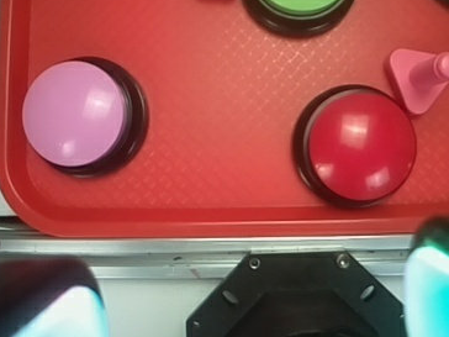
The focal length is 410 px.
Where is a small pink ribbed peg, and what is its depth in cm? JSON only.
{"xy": [426, 74], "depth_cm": 27.3}
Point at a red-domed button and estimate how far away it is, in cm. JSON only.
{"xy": [358, 142], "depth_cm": 26.3}
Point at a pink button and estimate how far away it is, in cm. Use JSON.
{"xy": [74, 114], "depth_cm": 26.6}
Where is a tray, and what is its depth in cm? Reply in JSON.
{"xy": [146, 191], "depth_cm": 29.0}
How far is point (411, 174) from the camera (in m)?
0.295
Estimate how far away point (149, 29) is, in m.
0.300
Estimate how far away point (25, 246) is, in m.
0.286
